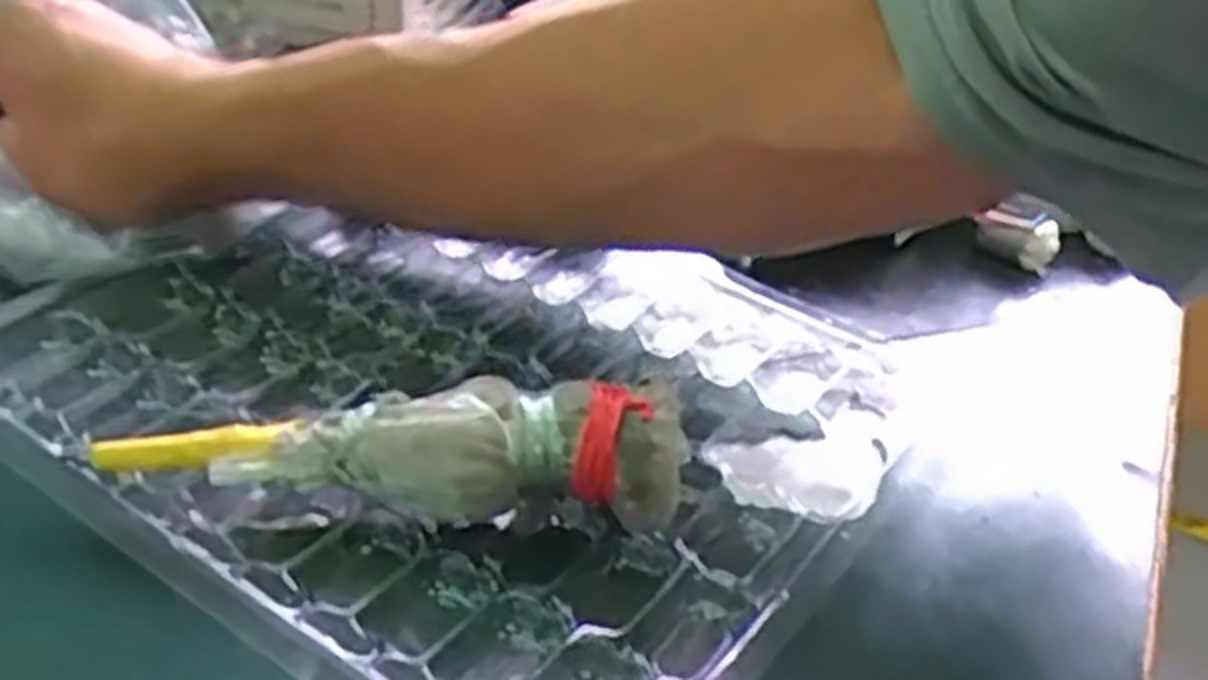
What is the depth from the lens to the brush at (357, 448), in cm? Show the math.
Opposite edges: (91, 444), (690, 456)
Real size parallel to the image plane ~ 15.2 cm
Apparent size = sqrt((690 - 91)**2 + (456 - 444)**2) = 599 px
Focal length ~ 1180 px
Distance = focal length * real size / apparent size = 1180 * 15.2 / 599 = 29.9 cm
